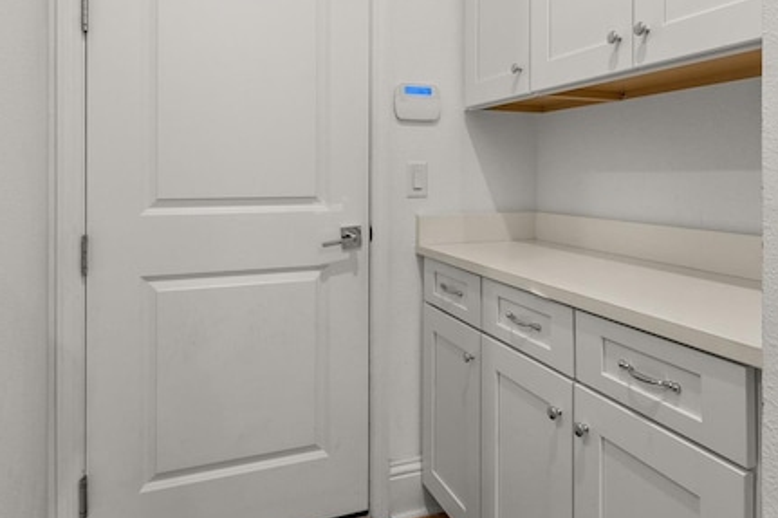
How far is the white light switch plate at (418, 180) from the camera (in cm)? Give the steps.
Edges: (418, 162), (418, 198)
Physical size ≈ 11.7 cm
Size in the image = 198 - 162 = 36 px
Focal length ≈ 570 px
Depth = focal length · physical size / size in the image = 570 · 11.7 / 36 = 185.2 cm
